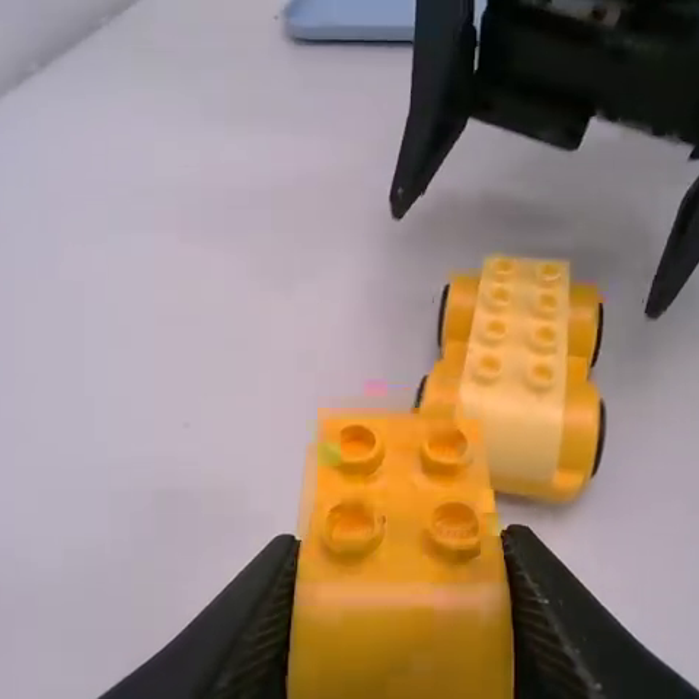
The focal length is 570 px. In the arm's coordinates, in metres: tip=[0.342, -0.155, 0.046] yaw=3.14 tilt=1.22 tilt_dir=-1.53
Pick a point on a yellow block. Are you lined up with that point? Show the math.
Yellow block: at (401, 634)
Spot straight below the gripper: (402, 561)
Error right in the picture ≈ 0.000 m
Error up in the picture ≈ -0.014 m
Picture right, in the arm's axes = (cos(yaw), sin(yaw)) = (cos(3.14), sin(3.14)) = (-1.000, 0.002)
Picture up, in the arm's axes = (-sin(yaw), cos(yaw)) = (-0.002, -1.000)
Move = error right · picture right + error up · picture up = 0.000 · (-1.000, 0.002) + (-0.014) · (-0.002, -1.000) = (0.000, 0.014) m
New position = tip + move = (0.342, -0.155) + (0.000, 0.014) = (0.342, -0.141) m
Distance to move = √(0.000² + 0.014²) = 0.014 m
Lined up (within 0.02 m)? 0.014 < 0.02, so yes
